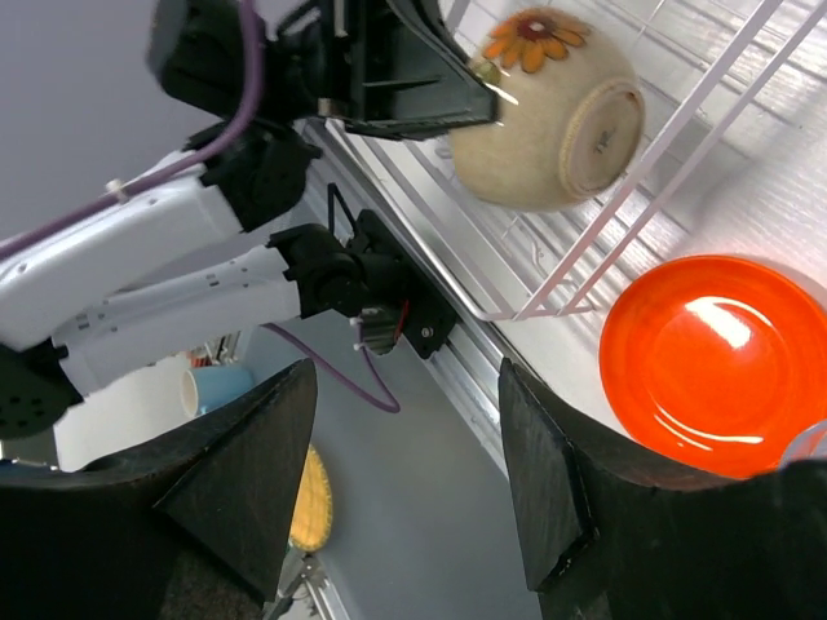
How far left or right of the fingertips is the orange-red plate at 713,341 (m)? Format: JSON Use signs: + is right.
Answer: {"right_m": 0.202}
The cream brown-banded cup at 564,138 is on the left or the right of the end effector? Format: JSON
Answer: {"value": "right"}
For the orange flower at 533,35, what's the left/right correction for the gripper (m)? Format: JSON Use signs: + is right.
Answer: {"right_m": 0.060}
